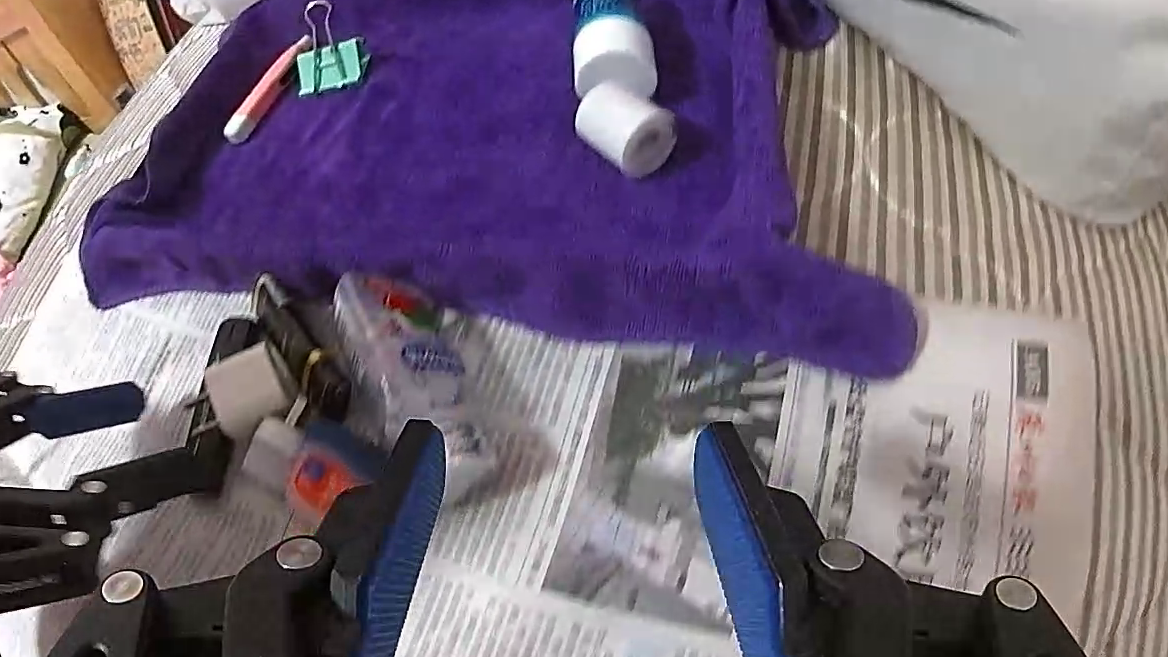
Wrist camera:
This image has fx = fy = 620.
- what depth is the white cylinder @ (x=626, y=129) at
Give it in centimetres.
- That's 22.6 cm.
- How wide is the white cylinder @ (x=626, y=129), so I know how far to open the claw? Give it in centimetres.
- 2.7 cm wide.
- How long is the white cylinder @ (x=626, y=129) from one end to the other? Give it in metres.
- Around 0.040 m, longest side.
